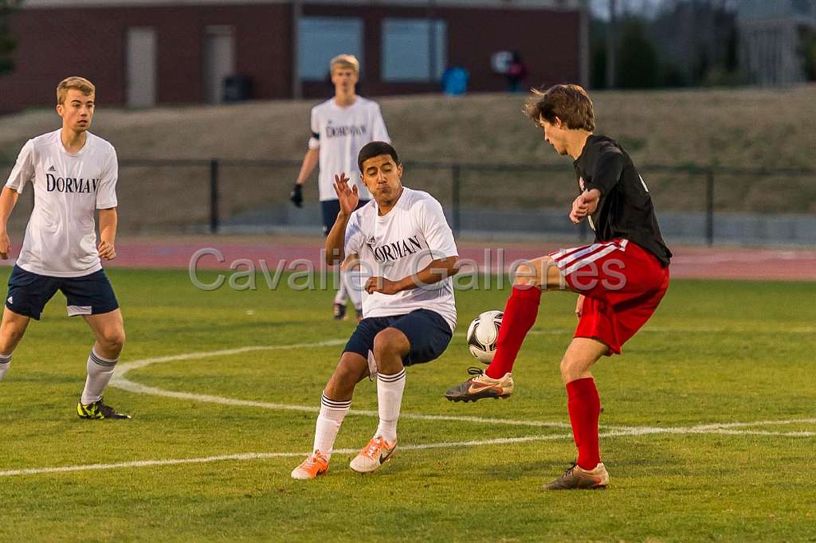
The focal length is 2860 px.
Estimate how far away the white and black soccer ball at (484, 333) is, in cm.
1541.4
